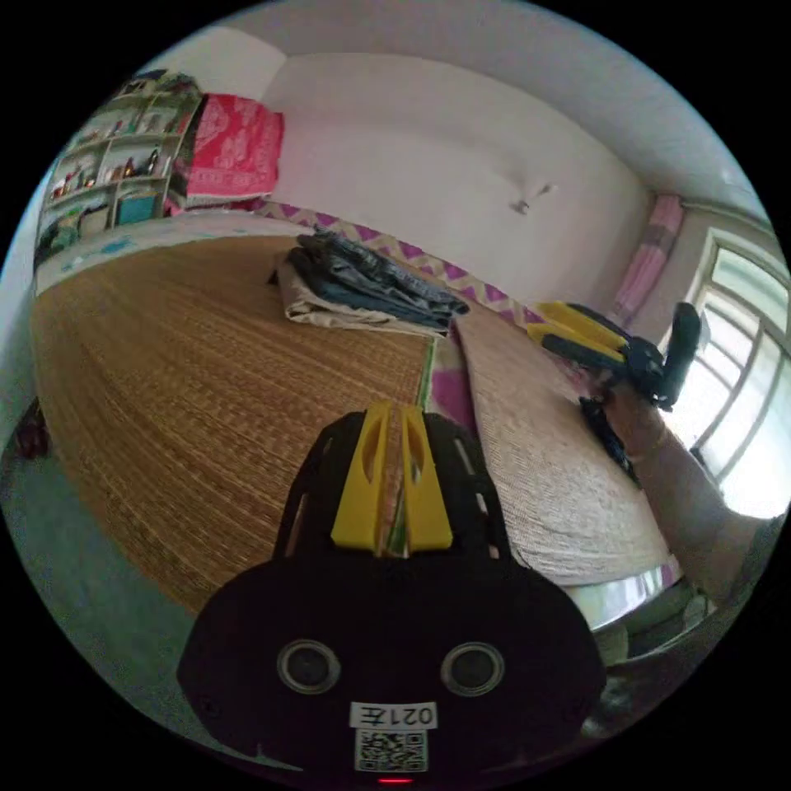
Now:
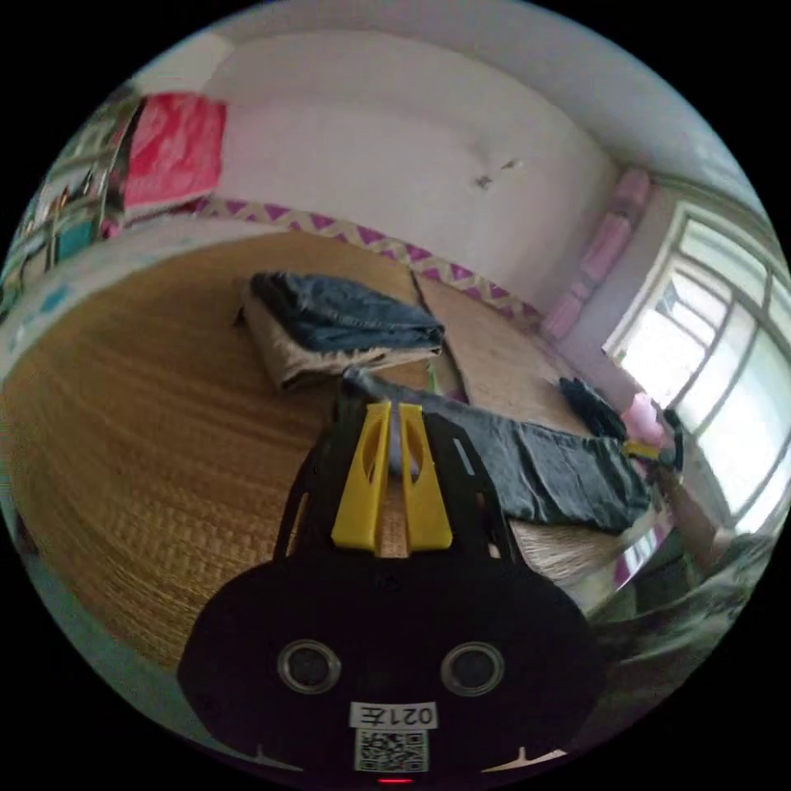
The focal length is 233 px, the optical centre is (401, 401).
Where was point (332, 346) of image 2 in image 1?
[340, 299]
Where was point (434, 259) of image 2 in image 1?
[470, 279]
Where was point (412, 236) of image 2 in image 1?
[450, 255]
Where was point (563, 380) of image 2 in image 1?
[582, 399]
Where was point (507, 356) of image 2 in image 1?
[524, 365]
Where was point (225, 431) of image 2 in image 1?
[235, 335]
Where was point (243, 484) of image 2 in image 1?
[232, 364]
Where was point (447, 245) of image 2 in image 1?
[484, 266]
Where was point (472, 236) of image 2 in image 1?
[508, 260]
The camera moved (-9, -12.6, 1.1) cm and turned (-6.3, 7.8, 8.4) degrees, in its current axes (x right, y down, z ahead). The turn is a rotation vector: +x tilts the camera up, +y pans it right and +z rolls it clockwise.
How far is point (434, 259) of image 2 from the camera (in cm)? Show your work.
Match in image 1: (470, 279)
Lens distortion: too large to triangulate
Depth: about 169.2 cm
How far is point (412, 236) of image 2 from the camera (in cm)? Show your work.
Match in image 1: (450, 255)
Lens distortion: too large to triangulate
Depth: about 156.3 cm
